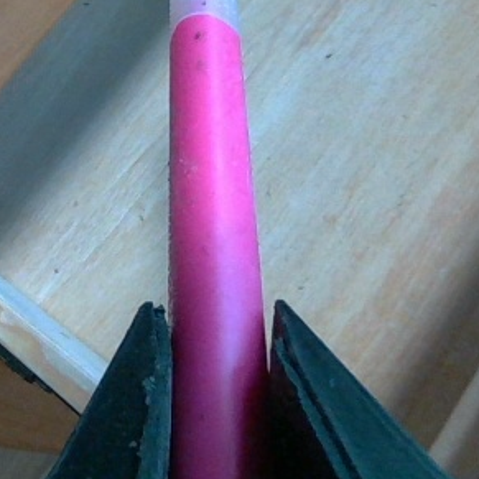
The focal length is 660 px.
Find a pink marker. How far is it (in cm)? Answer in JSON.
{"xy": [219, 450], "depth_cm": 8.3}
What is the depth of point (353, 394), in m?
0.075
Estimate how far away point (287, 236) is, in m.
0.260
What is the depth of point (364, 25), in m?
0.292
